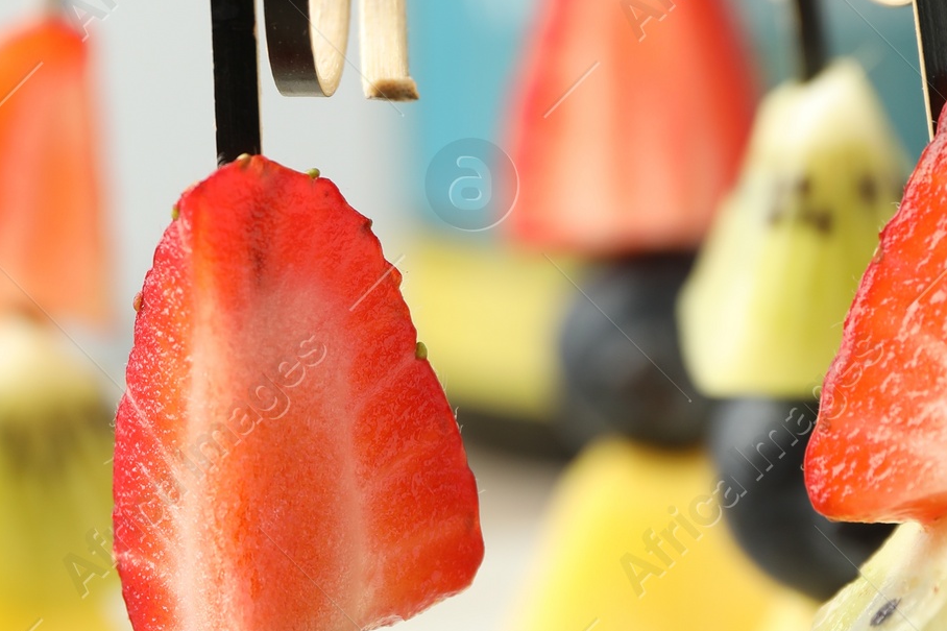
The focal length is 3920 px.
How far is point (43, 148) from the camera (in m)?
0.296
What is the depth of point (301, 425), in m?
0.209
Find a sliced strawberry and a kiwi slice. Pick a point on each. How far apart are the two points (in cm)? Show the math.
Sliced strawberry: at (278, 434), depth ≈ 20.9 cm
Kiwi slice: at (792, 239), depth ≈ 27.0 cm
Offset across the image ≈ 3.9 cm
Depth offset = 27.0 - 20.9 = 6.1 cm
Total distance = sqrt(offset across the image^2 + depth offset^2) = sqrt(3.9^2 + 6.1^2) = 7.2 cm
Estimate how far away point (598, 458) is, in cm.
32.7
